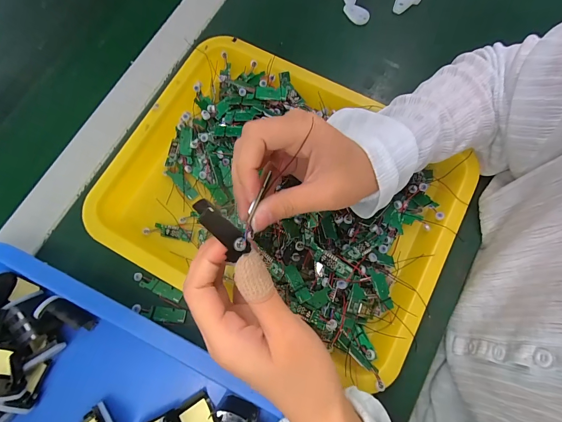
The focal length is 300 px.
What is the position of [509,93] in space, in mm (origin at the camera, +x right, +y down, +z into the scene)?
(194, -99, 257)

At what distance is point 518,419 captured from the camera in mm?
219

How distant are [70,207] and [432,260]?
1.234 ft

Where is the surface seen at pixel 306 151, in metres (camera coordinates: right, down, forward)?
(0.015, -0.036, 0.182)

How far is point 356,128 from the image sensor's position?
25.1 cm

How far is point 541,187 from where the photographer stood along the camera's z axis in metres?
0.237

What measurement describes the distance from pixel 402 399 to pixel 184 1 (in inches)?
19.70

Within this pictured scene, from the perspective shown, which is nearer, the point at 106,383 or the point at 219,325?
the point at 219,325

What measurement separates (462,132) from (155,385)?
14.31 inches

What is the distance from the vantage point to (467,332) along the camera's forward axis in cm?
28.9

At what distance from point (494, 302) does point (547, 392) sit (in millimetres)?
75

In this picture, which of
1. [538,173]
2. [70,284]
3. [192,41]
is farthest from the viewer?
[192,41]

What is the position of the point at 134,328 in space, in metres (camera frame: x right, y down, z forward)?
(-0.126, 0.101, 0.260)

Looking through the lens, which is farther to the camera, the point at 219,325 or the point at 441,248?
the point at 441,248

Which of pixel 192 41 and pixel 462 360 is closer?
pixel 462 360

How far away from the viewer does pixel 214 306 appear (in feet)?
0.555

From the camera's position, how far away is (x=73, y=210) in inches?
12.97

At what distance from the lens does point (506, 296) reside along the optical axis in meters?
0.250

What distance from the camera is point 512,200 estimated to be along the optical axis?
0.892 feet

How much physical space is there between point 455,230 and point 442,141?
0.284ft

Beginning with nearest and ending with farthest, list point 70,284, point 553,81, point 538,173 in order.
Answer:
point 553,81, point 538,173, point 70,284

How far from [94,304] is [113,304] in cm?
1.6

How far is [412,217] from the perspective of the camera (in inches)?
11.93
